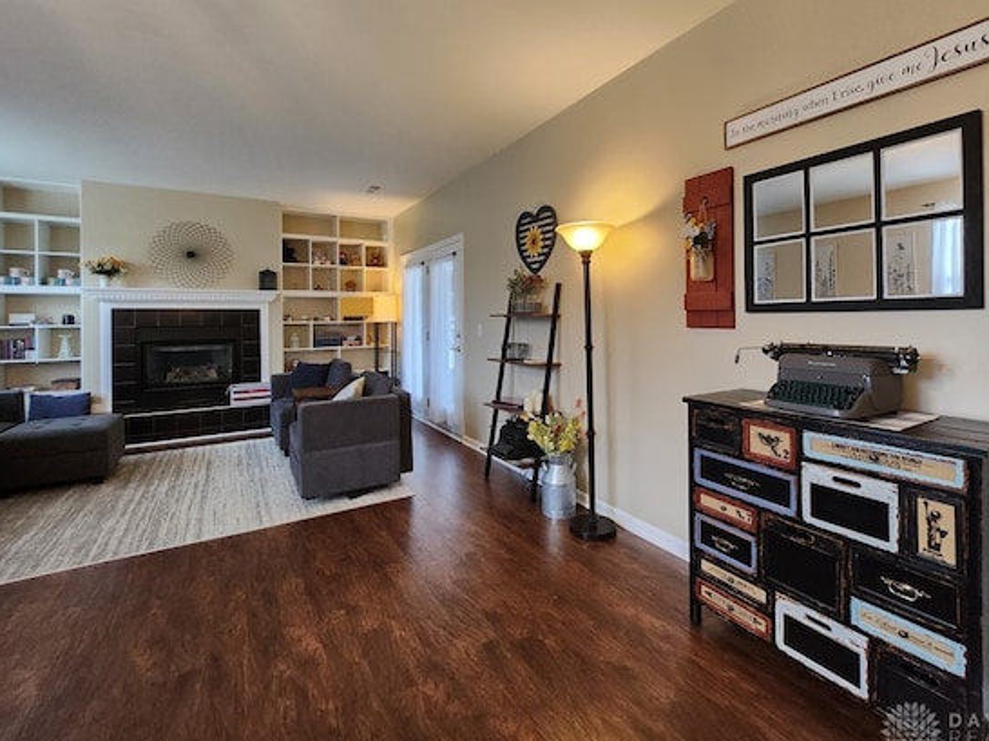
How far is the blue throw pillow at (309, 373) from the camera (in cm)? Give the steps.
Endpoints: (290, 375), (328, 375)
Actual size ~ 40.2 cm
Size in pixels = 328 - 290 = 38 px
Focal length ~ 480 px
Distance = focal length * actual size / size in pixels = 480 * 40.2 / 38 = 507.8 cm
